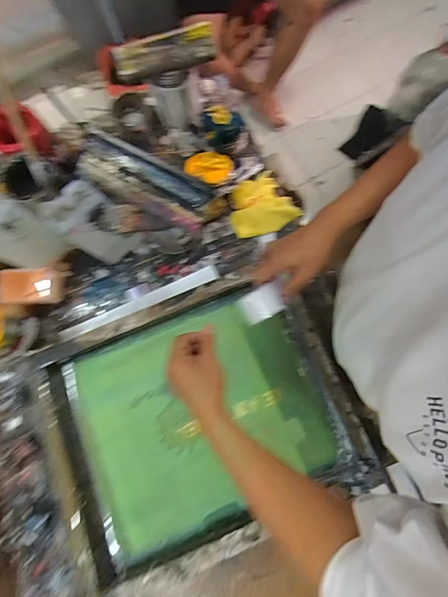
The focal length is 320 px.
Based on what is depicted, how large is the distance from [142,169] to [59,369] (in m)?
0.448

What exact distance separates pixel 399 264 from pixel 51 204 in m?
0.508

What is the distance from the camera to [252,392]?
664mm

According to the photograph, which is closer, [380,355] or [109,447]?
[380,355]

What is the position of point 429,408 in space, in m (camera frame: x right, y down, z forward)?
(0.159, 0.084, 0.248)

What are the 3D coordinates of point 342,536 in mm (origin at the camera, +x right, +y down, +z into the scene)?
(121, 240, 344)

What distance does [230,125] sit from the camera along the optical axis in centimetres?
67.9

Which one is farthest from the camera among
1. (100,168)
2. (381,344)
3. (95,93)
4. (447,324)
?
(95,93)

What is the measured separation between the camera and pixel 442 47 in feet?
4.063

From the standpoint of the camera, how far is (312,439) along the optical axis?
0.643m

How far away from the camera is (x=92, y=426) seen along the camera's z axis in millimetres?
670

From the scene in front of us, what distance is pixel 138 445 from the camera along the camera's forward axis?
66.4 cm

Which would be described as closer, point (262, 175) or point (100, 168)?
point (100, 168)

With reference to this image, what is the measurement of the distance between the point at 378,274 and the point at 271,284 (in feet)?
0.599

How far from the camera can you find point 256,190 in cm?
71.9

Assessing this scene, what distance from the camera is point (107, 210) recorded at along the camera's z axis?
558 millimetres

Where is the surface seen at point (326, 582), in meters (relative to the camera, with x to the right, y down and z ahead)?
(0.098, 0.264, 0.324)

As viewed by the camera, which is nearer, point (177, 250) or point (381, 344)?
point (381, 344)

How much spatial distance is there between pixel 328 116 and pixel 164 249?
4.864ft

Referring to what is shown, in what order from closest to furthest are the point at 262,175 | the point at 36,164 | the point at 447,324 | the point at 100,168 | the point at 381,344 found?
the point at 447,324
the point at 381,344
the point at 100,168
the point at 36,164
the point at 262,175

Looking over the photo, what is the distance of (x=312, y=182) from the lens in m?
1.600

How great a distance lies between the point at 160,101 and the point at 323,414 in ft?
2.463

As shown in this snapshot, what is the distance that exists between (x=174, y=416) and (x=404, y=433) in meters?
0.488
